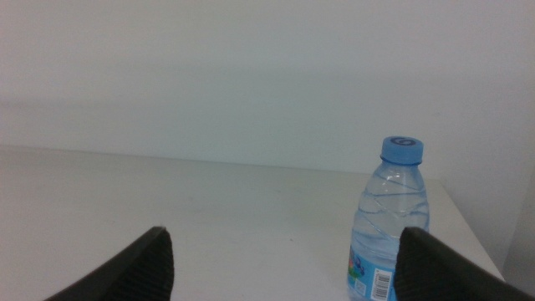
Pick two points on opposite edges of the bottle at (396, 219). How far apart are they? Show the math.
Real size ≈ 6.1 cm
Edge pixels: (354, 215), (428, 223)
Size in pixels = sqrt((428 - 354)^2 + (223 - 215)^2) = 74 px
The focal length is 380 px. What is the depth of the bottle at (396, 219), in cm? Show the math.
Depth = focal length * real size / size in pixels = 380 * 6.1 / 74 = 31.3 cm
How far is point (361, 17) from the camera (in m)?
0.565
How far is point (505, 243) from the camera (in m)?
0.667
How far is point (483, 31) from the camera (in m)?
0.551
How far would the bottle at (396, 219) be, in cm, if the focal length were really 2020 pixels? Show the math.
Depth = focal length * real size / size in pixels = 2020 * 6.1 / 74 = 166.5 cm
